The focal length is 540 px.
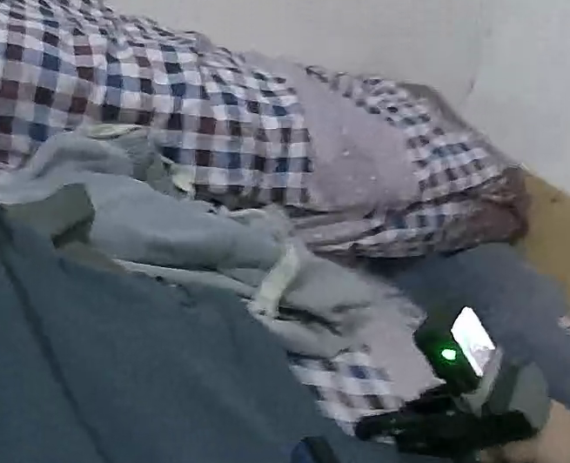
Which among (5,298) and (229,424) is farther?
(229,424)

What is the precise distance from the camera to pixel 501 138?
4.891 ft

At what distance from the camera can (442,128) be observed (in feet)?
3.598

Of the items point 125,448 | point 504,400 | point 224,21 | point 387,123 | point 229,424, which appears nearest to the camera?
point 125,448

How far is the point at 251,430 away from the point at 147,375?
80 mm

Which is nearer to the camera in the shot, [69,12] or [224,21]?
[69,12]

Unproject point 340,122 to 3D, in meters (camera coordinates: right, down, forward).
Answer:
(0.103, -0.191, 0.931)

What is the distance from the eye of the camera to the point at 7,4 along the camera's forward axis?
63.3 cm

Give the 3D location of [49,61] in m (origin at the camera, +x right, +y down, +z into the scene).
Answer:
(-0.284, -0.225, 0.611)

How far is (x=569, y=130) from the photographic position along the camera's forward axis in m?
1.306

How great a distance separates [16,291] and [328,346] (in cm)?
41.1

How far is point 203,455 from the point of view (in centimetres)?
29.2

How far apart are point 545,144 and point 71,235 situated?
51.51 inches

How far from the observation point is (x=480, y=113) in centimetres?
156.6

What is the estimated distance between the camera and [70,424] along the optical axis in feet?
0.792

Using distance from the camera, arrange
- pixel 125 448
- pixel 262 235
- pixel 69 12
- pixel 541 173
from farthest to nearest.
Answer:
pixel 541 173 > pixel 69 12 > pixel 262 235 > pixel 125 448

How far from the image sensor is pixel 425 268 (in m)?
1.126

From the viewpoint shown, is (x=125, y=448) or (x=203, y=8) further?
(x=203, y=8)

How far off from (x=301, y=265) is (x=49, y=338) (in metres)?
0.374

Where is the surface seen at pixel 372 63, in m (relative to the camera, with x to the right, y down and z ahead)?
(0.255, -0.458, 1.414)

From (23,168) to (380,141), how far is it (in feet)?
2.009

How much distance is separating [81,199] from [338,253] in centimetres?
55.4

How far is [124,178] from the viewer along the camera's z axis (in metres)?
0.638
